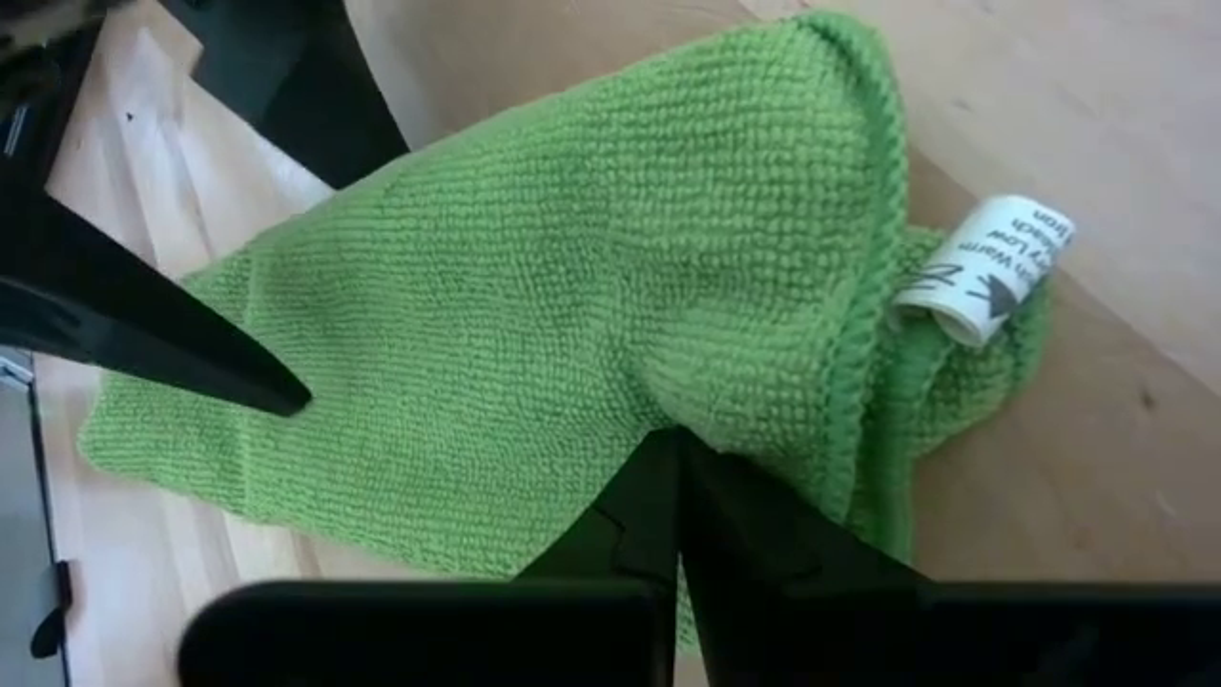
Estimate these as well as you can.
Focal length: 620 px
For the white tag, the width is 0.5 in.
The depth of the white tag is 3.1 in.
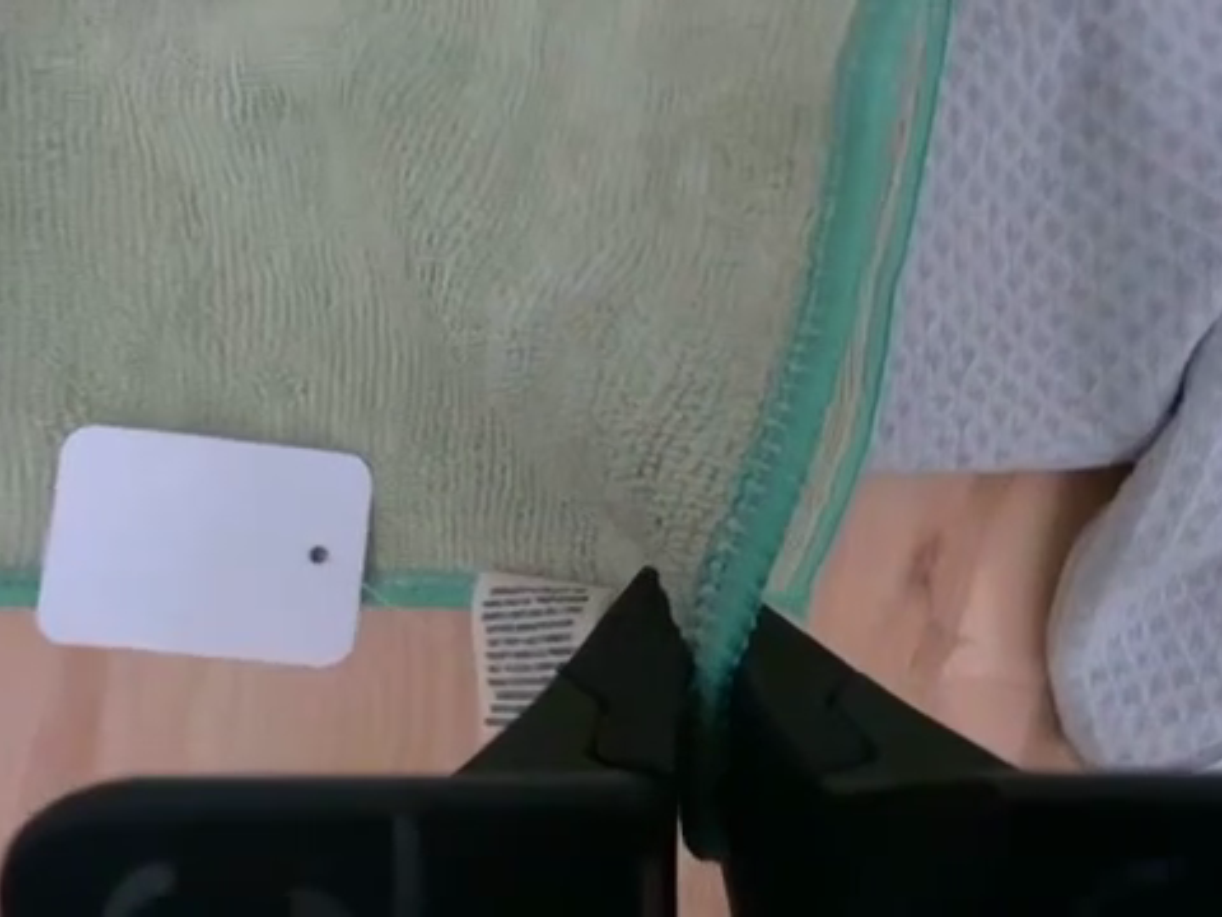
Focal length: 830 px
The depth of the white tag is 6.1 in.
